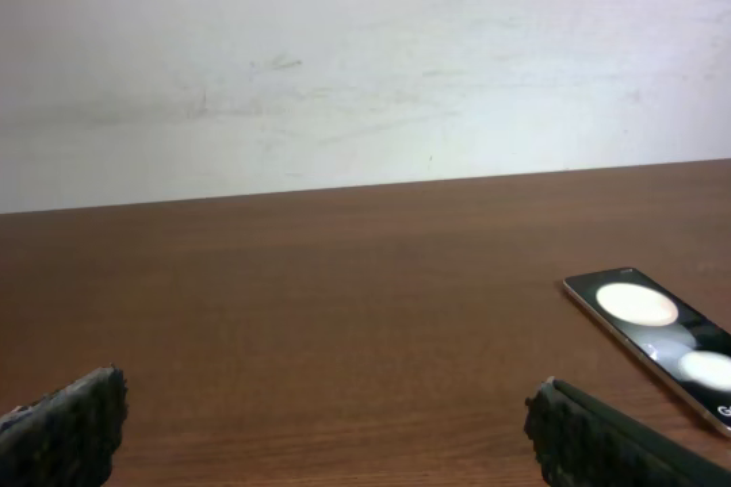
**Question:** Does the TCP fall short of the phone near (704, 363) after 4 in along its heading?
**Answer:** Yep.

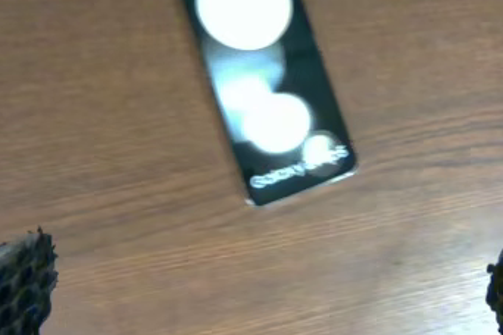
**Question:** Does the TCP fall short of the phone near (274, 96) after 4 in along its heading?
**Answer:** Yep.

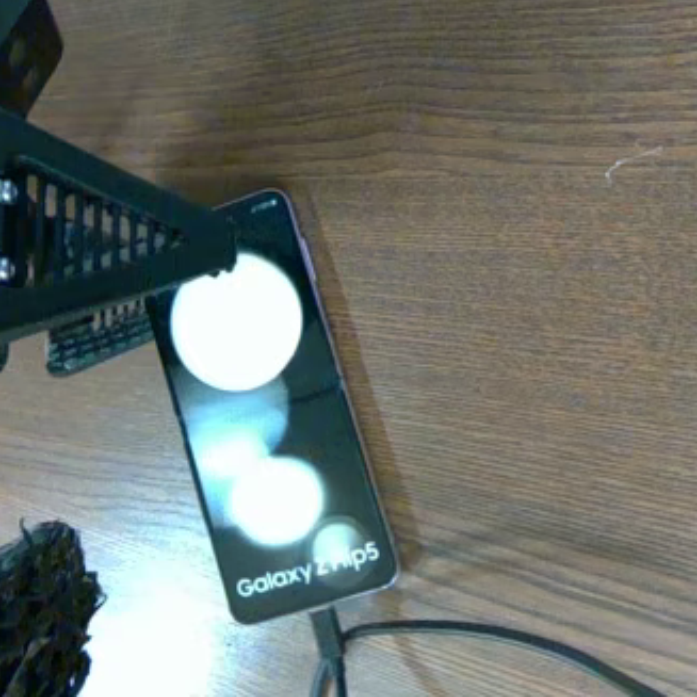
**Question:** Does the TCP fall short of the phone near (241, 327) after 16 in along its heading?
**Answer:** Nope.

